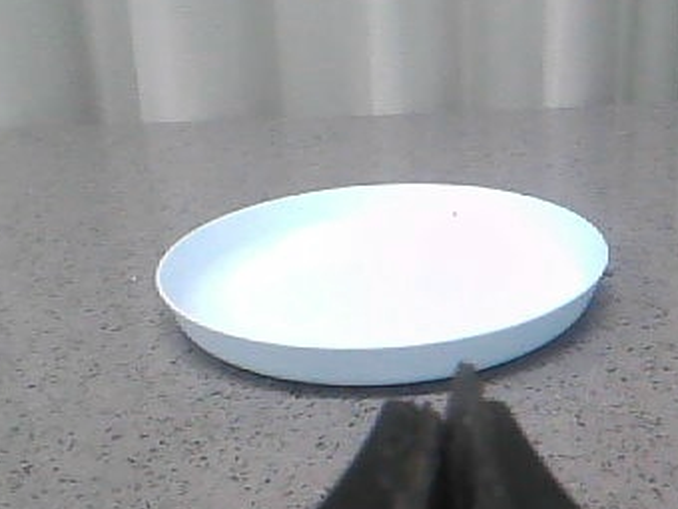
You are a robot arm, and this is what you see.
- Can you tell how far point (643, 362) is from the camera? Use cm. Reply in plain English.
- Approximately 34.2 cm.
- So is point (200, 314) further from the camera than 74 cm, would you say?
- Nope.
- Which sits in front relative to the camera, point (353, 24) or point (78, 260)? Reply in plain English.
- point (78, 260)
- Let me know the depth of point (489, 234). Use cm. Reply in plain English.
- Point (489, 234) sits about 46.2 cm away.
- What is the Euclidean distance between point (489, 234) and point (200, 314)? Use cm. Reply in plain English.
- About 14.6 cm, straight-line.
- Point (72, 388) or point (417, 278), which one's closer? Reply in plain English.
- Point (72, 388) is nearer.
